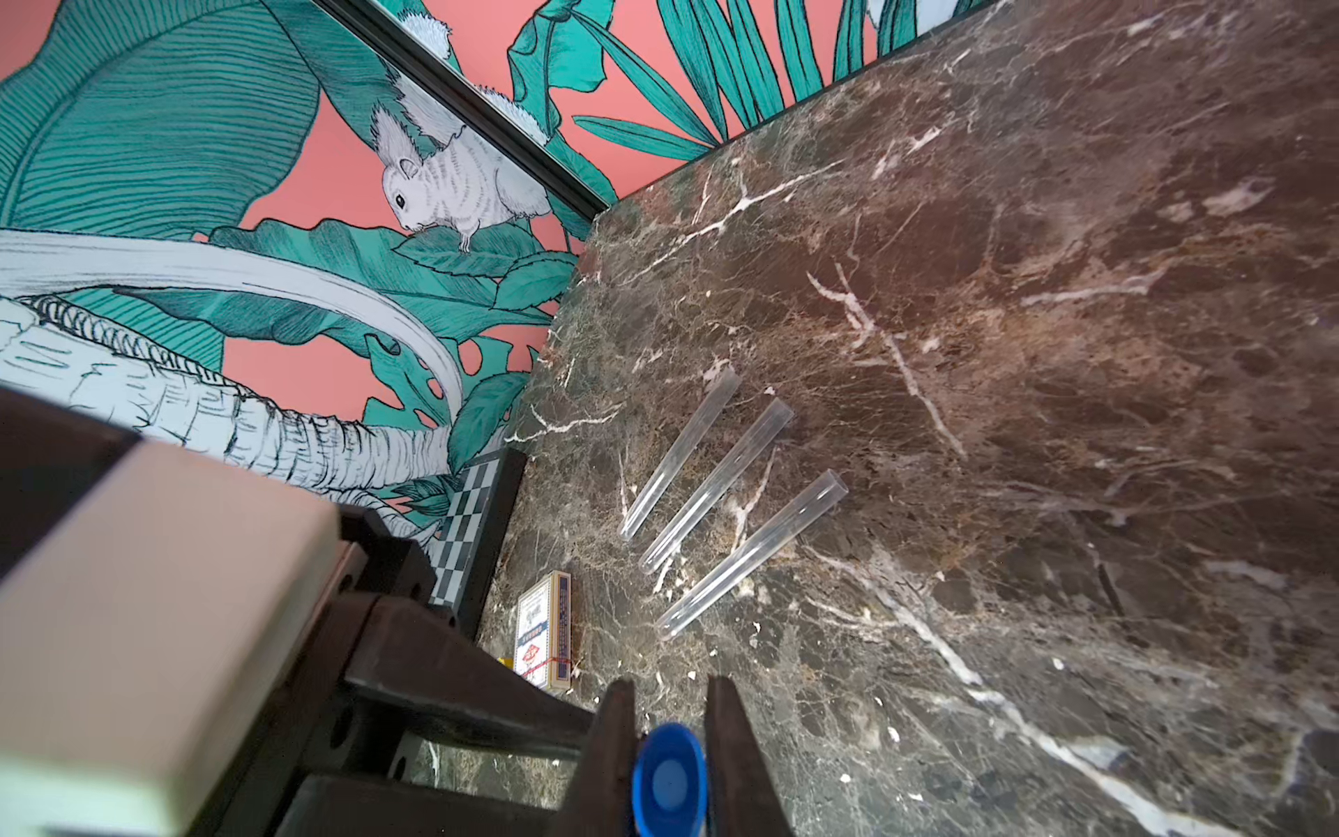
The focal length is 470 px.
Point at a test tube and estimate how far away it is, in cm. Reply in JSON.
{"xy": [825, 489], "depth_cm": 25.2}
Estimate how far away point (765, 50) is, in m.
0.420
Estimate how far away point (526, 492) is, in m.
0.545
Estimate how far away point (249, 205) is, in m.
0.516
